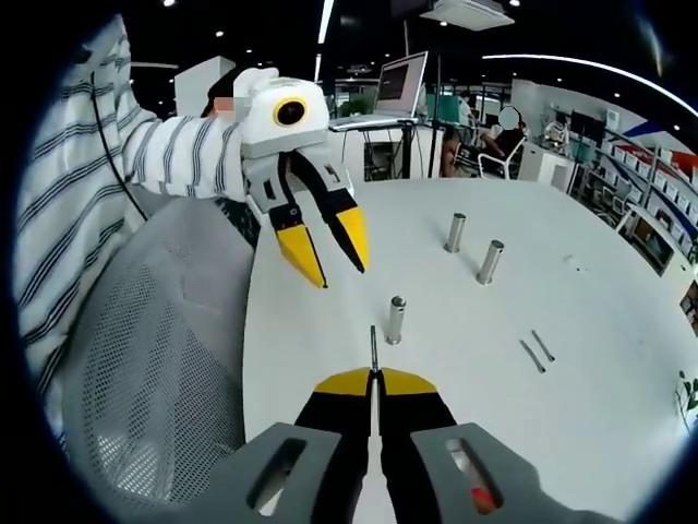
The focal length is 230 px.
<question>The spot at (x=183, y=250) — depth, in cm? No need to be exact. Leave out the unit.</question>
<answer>23</answer>
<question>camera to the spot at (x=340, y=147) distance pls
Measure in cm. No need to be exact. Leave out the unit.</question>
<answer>179</answer>
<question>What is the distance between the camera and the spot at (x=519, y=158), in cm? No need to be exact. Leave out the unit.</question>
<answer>263</answer>
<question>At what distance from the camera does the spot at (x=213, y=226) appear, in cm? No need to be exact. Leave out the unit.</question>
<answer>30</answer>
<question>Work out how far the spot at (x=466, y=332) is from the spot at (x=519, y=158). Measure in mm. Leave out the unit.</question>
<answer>3698</answer>
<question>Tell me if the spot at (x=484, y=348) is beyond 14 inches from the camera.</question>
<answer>No</answer>
